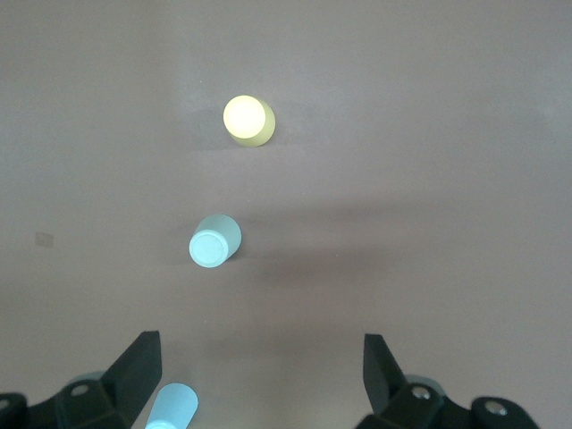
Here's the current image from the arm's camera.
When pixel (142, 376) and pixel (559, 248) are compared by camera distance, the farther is pixel (559, 248).
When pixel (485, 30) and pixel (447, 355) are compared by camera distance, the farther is pixel (447, 355).
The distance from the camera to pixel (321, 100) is 21 in.
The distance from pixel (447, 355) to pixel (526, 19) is 22 in.
